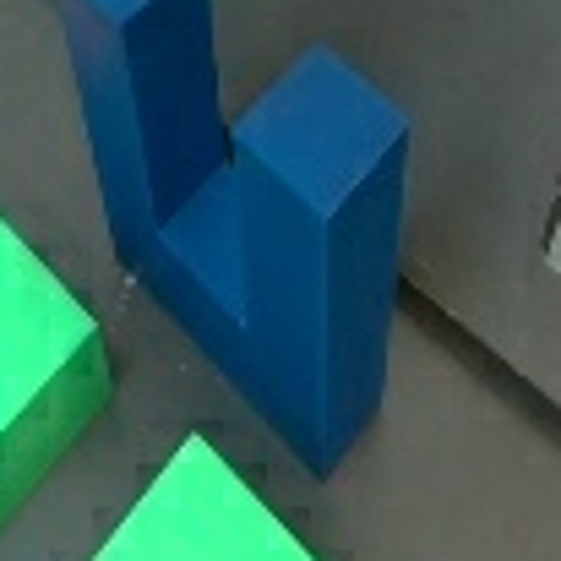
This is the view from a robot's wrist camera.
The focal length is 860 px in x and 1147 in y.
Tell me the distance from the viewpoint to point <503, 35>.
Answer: ~0.271 meters
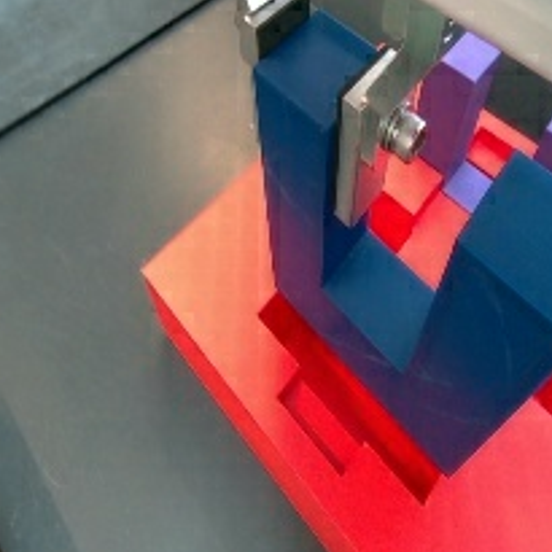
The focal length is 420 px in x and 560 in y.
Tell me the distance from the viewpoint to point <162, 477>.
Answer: ~0.243 meters
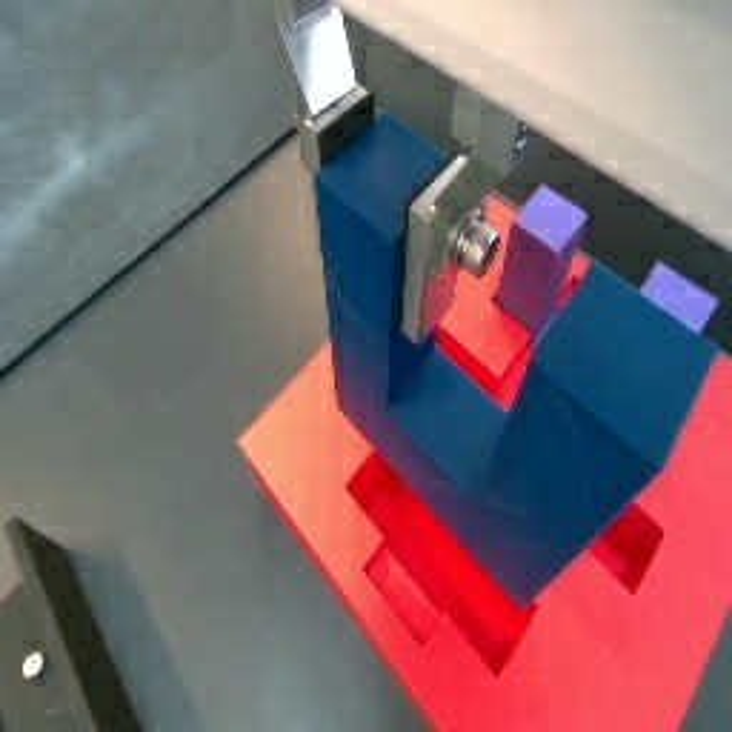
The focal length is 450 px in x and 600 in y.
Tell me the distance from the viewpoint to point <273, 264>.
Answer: ~0.401 meters
